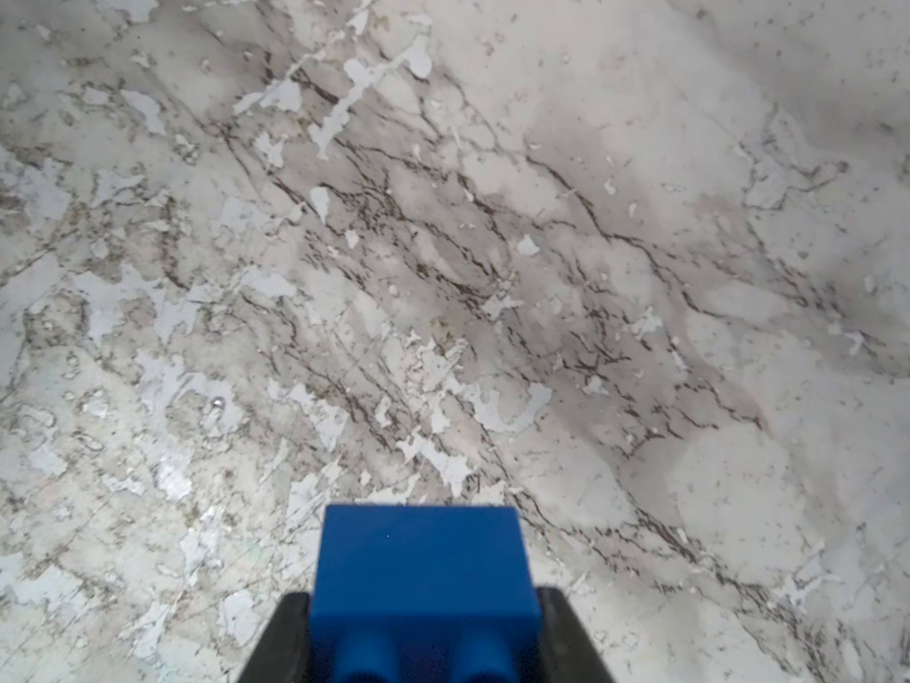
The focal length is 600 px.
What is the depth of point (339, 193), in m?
0.179
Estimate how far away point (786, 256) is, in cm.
20.2
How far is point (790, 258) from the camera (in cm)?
20.2
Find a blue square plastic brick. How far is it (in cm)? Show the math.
Pixel: (422, 621)
Edges: (310, 608), (539, 612)
Span in the image = sqrt((539 - 310)**2 + (612 - 608)**2) = 229 px
Actual span ~ 3.1 cm
Depth = focal length * actual span / span in the image = 600 * 3.1 / 229 = 8.1 cm
